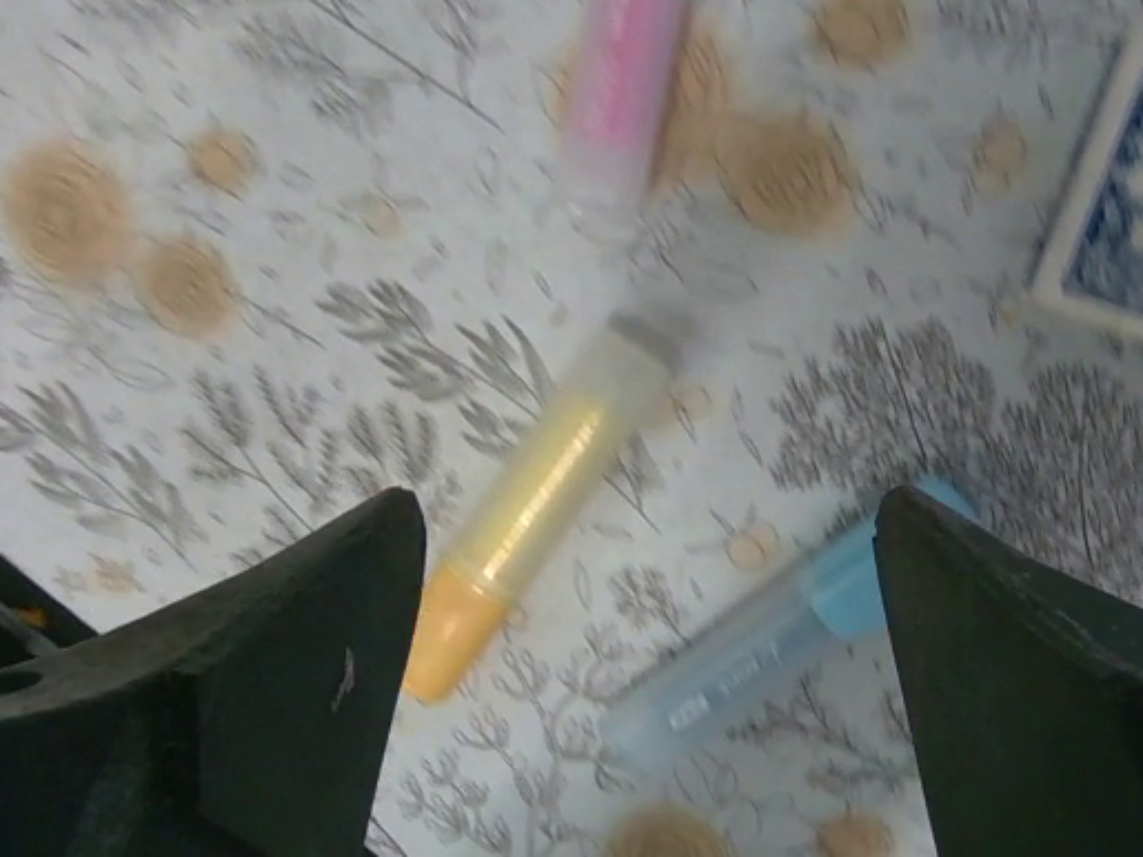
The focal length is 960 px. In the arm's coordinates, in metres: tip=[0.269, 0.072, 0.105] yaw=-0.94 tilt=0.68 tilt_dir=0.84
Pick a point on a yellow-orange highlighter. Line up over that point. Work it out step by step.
Yellow-orange highlighter: at (613, 387)
Going straight down, the gripper lands at: (719, 373)
Offset right in the image: about -0.027 m
Offset up in the image: about -0.003 m
Image right, in the arm's axes = (cos(yaw), sin(yaw)) = (cos(-0.94), sin(-0.94)) = (0.590, -0.808)
Image up, in the arm's axes = (-sin(yaw), cos(yaw)) = (0.808, 0.590)
Move = offset right * image right + offset up * image up = -0.027 * (0.590, -0.808) + (-0.003) * (0.808, 0.590) = (-0.018, 0.020) m
New position = tip + move = (0.269, 0.072) + (-0.018, 0.020) = (0.251, 0.092) m
Distance to move = sqrt((-0.018)^2 + 0.020^2) = 0.027 m
Lined up before moving (within 0.02 m)? 0.027 >= 0.02, so no
